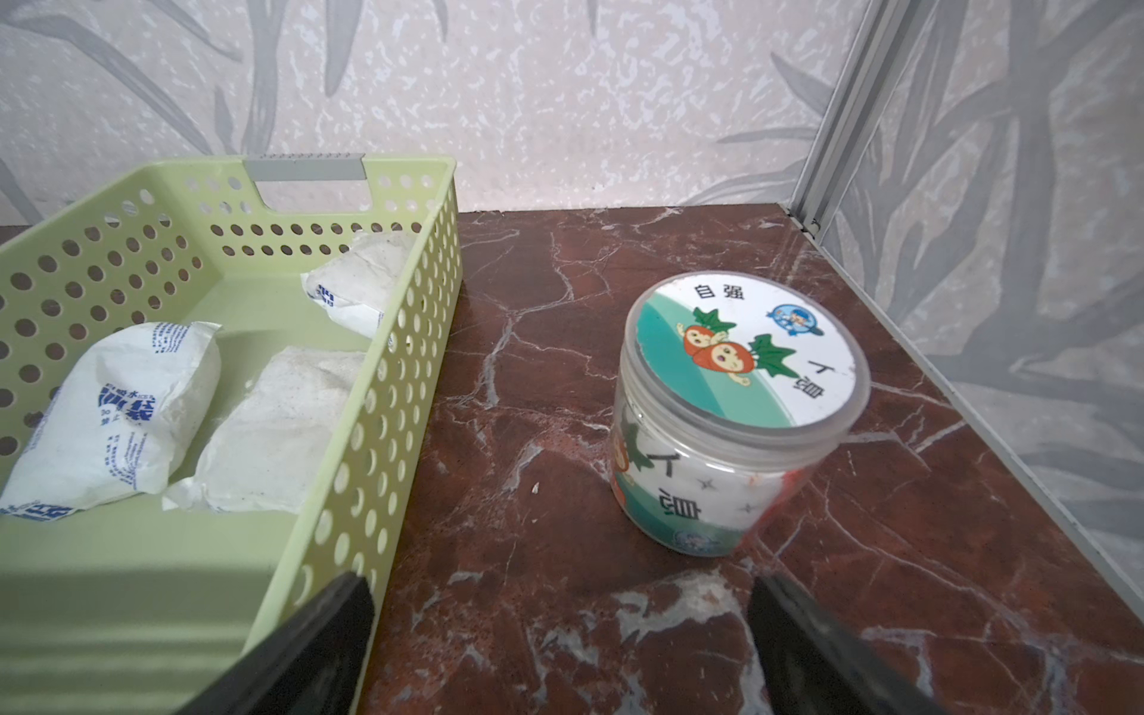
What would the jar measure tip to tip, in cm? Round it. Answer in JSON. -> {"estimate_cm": 11}
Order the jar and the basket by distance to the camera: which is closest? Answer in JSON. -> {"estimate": "jar"}
